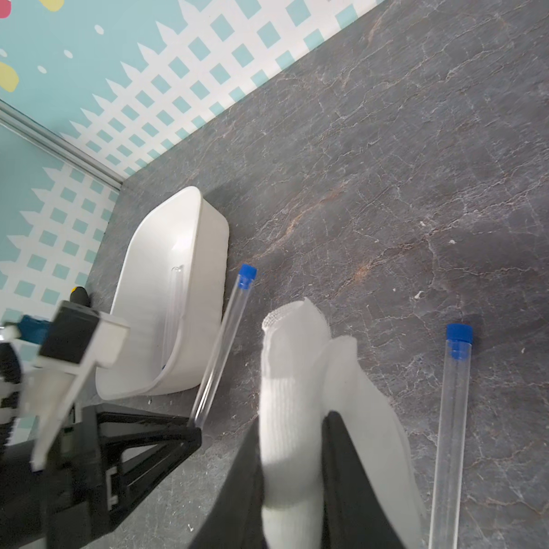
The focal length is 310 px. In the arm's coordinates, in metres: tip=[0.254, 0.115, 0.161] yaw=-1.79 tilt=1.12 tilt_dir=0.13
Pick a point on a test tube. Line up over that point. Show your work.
Test tube: pixel (459, 332)
Where the gripper would land: (430, 455)
Error right in the image ≈ 0.036 m
Error up in the image ≈ 0.067 m
Image right, in the arm's axes = (cos(yaw), sin(yaw)) = (cos(-1.79), sin(-1.79)) = (-0.217, -0.976)
Image up, in the arm's axes = (-sin(yaw), cos(yaw)) = (0.976, -0.217)
Move = error right × image right + error up × image up = 0.036 × (-0.217, -0.976) + 0.067 × (0.976, -0.217) = (0.058, -0.050) m
Target = tip + move = (0.254, 0.115) + (0.058, -0.050) = (0.312, 0.065) m
Distance to move = √(0.058² + (-0.050)²) = 0.077 m
Lined up to begin with (within 0.02 m)? 0.077 ≥ 0.02, so no
